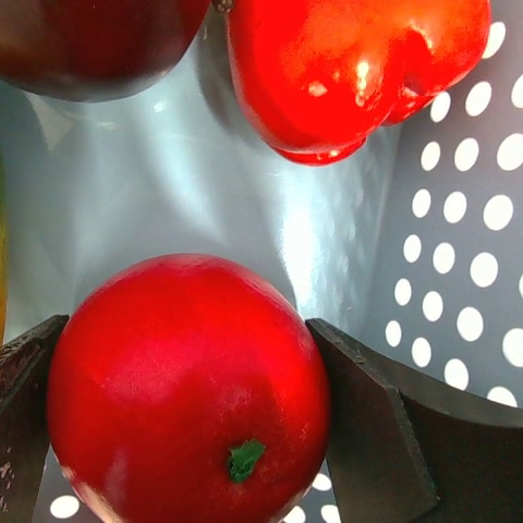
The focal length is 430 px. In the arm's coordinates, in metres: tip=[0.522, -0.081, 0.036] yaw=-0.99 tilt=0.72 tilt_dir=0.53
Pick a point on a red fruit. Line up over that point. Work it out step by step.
Red fruit: pixel (190, 389)
Spot straight below the gripper: (189, 323)
Offset right in the image ≈ -0.002 m
Offset up in the image ≈ 0.004 m
Image right, in the arm's axes = (cos(yaw), sin(yaw)) = (cos(-0.99), sin(-0.99)) = (0.549, -0.836)
Image up, in the arm's axes = (-sin(yaw), cos(yaw)) = (0.836, 0.549)
Move = offset right × image right + offset up × image up = -0.002 × (0.549, -0.836) + 0.004 × (0.836, 0.549) = (0.002, 0.004) m
Target = tip + move = (0.522, -0.081) + (0.002, 0.004) = (0.524, -0.077) m
Length of the move = √(0.002² + 0.004²) = 0.004 m
Lined up to begin with (within 0.02 m)? 0.004 < 0.02, so yes
